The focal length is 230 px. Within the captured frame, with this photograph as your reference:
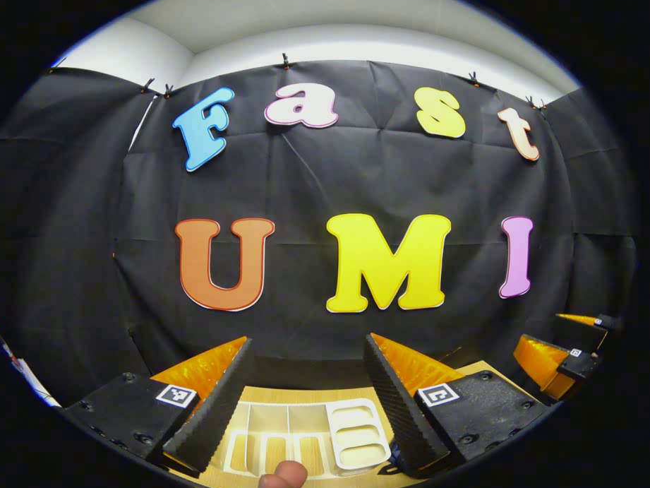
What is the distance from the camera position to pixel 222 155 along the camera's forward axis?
534mm

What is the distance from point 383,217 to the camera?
52.4cm

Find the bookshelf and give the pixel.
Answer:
(303, 437)

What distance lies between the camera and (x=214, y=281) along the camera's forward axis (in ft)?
1.721

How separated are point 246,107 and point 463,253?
79.6cm

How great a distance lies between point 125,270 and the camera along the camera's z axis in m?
0.499

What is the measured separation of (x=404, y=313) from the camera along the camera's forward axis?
54.5 centimetres

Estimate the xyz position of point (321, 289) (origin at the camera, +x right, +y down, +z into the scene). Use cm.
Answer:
(-0.8, 12.6, 53.0)

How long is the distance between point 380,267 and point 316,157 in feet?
1.145

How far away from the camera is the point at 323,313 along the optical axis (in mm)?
534

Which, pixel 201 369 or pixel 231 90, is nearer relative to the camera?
pixel 201 369

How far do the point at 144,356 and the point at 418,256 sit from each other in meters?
0.978

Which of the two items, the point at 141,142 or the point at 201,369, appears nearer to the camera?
the point at 201,369

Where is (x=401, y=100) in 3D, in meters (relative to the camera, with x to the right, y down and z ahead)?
(0.246, -0.498, 0.527)

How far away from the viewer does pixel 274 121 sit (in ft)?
1.747

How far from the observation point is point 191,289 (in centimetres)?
52.1

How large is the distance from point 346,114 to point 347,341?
0.710 meters
